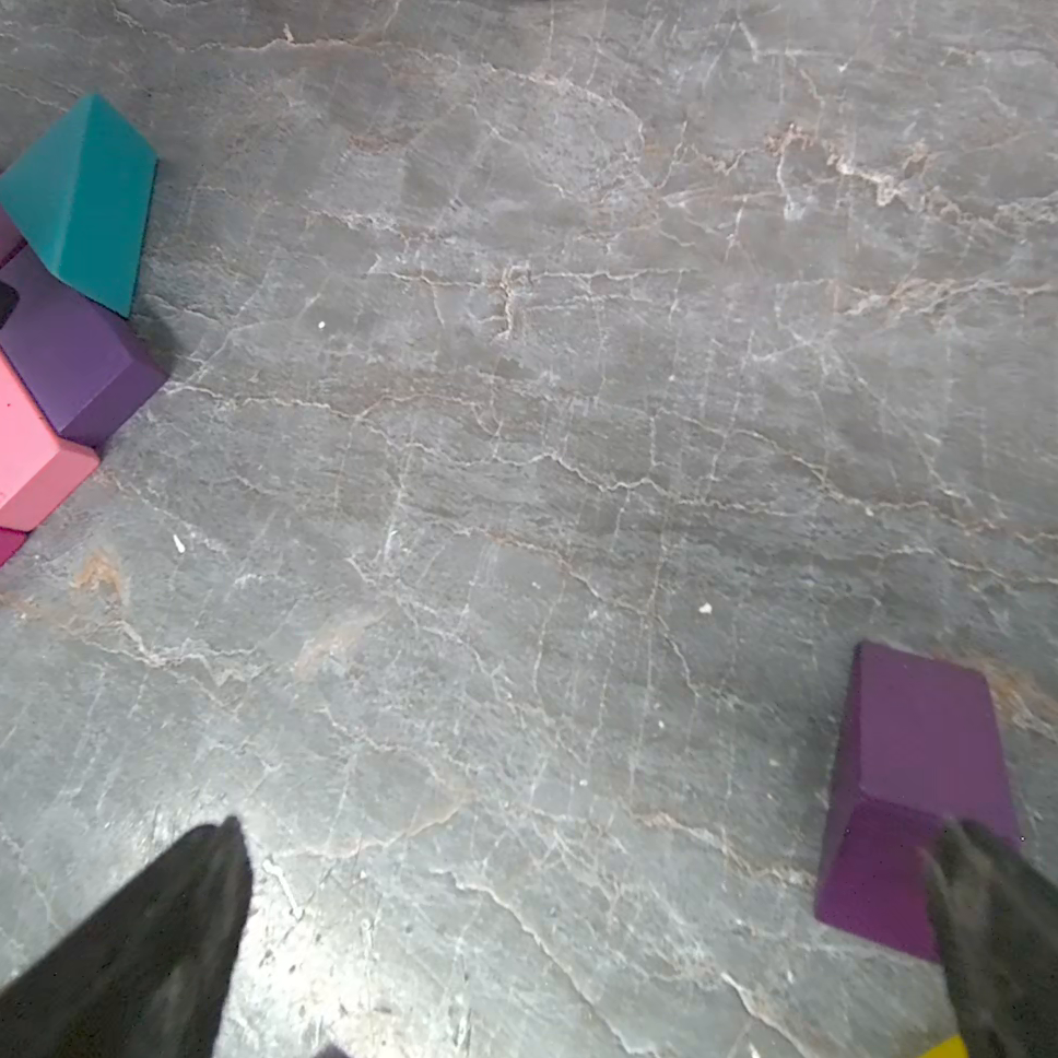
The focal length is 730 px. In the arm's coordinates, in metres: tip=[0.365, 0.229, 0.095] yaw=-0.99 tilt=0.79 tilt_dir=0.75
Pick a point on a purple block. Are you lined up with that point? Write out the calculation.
Purple block: pixel (919, 755)
Going straight down, the gripper lands at: (651, 787)
Error right in the image ≈ 0.056 m
Error up in the image ≈ 0.009 m
Image right, in the arm's axes = (cos(yaw), sin(yaw)) = (cos(-0.99), sin(-0.99)) = (0.549, -0.836)
Image up, in the arm's axes = (-sin(yaw), cos(yaw)) = (0.836, 0.549)
Move = error right × image right + error up × image up = 0.056 × (0.549, -0.836) + 0.009 × (0.836, 0.549) = (0.038, -0.042) m
Goal = tip + move = (0.365, 0.229) + (0.038, -0.042) = (0.403, 0.187) m
Length of the move = √(0.038² + (-0.042)²) = 0.057 m
Lined up (within 0.02 m)? 0.057 ≥ 0.02, so no
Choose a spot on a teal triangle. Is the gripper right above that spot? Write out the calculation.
Teal triangle: pixel (74, 190)
Going straight down, the gripper lands at: (651, 787)
Error right in the image ≈ -0.165 m
Error up in the image ≈ 0.150 m
Image right, in the arm's axes = (cos(yaw), sin(yaw)) = (cos(-0.99), sin(-0.99)) = (0.549, -0.836)
Image up, in the arm's axes = (-sin(yaw), cos(yaw)) = (0.836, 0.549)
Move = error right × image right + error up × image up = -0.165 × (0.549, -0.836) + 0.150 × (0.836, 0.549) = (0.035, 0.220) m
Goal = tip + move = (0.365, 0.229) + (0.035, 0.220) = (0.400, 0.449) m
Length of the move = √(0.035² + 0.220²) = 0.223 m
Lined up (within 0.02 m)? 0.223 ≥ 0.02, so no
